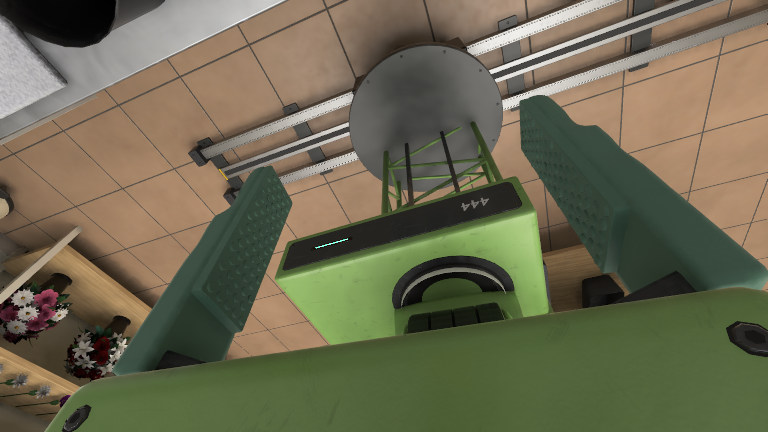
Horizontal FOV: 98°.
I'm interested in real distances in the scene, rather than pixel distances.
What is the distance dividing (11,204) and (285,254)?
1992 millimetres

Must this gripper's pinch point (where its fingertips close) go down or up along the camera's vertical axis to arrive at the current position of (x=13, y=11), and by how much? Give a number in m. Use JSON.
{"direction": "up", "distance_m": 0.144}

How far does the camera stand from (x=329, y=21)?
112.0 cm

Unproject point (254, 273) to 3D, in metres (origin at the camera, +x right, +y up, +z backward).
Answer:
(-0.045, -0.020, -0.117)

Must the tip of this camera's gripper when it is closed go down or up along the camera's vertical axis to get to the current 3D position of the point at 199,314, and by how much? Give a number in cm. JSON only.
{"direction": "down", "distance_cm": 5.3}

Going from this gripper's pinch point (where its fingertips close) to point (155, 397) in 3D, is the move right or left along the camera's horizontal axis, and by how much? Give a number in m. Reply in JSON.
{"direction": "left", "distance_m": 0.040}

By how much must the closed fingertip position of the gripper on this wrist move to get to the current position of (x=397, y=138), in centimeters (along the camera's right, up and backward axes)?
(4.0, 23.0, -95.4)

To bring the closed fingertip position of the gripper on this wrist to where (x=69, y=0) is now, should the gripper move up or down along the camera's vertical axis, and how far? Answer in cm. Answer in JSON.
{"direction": "up", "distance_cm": 18.0}

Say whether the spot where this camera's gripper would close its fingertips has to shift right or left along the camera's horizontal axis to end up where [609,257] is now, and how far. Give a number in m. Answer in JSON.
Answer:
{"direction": "right", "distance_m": 0.051}

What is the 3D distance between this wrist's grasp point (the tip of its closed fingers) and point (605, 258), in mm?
87

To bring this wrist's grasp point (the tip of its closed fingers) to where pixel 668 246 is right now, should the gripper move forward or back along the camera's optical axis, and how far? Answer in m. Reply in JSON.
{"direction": "back", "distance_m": 0.081}

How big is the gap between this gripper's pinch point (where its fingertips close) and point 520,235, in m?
0.311

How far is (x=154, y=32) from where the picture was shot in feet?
1.237

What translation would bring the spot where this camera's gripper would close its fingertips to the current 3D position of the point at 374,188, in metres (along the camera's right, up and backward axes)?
(-0.048, 0.101, -1.389)

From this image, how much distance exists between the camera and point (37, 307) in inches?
61.98

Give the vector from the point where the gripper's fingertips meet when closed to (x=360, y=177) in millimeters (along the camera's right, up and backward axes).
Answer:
(-109, 147, -1354)

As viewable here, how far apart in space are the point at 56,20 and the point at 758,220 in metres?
2.480

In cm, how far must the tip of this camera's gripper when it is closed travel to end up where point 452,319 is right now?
28.8

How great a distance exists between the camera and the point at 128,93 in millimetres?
1282

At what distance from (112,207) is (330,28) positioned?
1379 millimetres
